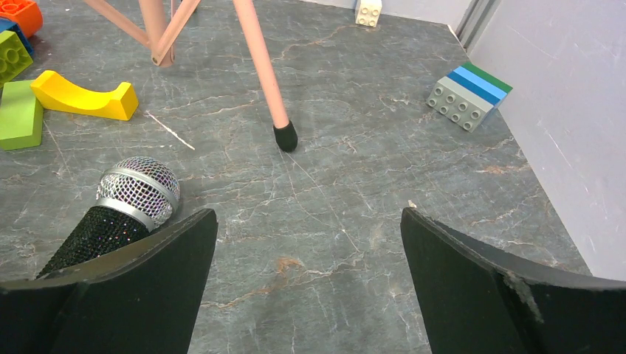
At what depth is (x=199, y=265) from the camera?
4.98 inches

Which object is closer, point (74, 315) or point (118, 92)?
point (74, 315)

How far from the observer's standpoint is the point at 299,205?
264mm

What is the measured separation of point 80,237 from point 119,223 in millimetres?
21

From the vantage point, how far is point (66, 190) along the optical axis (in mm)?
240

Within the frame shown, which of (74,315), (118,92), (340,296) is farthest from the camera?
(118,92)

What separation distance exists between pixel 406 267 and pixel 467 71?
0.27m

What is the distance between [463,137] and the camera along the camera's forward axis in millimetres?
351

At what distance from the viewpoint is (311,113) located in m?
0.34

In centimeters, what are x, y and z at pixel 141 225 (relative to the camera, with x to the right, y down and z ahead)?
(-10.6, 2.9, 19.7)

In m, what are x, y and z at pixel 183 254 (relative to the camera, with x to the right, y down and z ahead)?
(-0.045, 0.027, 0.111)

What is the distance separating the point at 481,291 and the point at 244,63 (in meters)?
0.36

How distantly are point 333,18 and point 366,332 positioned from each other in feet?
1.42

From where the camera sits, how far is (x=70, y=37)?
35.5 centimetres

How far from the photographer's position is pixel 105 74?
32.7cm

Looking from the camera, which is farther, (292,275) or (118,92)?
(118,92)

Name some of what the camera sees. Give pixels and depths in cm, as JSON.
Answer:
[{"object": "glittery black microphone", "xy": [121, 203], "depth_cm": 19.3}]

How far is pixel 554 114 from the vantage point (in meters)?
0.36
